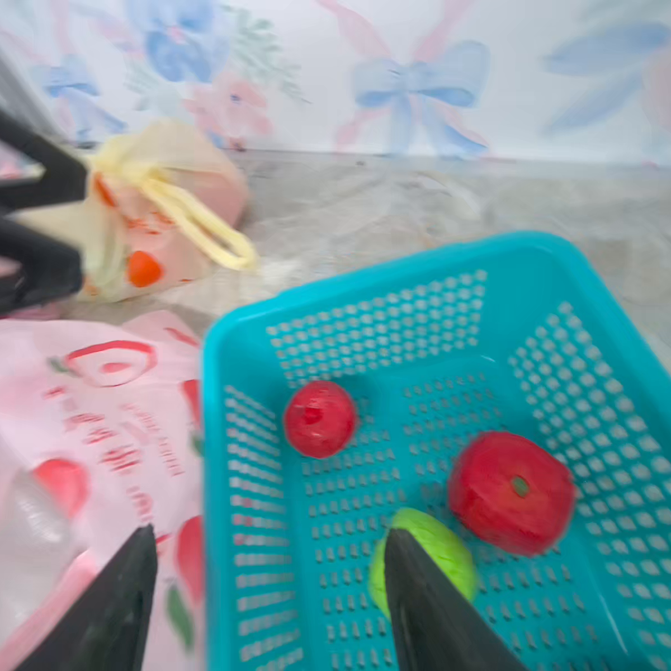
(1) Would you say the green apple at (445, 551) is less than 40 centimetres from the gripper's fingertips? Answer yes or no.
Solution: yes
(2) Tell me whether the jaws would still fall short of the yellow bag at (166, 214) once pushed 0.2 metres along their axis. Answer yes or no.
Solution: yes
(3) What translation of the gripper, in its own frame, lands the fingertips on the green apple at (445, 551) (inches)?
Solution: 4.0 right, 5.1 down, 3.7 forward
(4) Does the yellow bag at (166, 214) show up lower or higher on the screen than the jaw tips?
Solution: higher
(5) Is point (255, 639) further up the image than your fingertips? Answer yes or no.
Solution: no
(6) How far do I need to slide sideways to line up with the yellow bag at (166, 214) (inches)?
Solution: 4.6 left
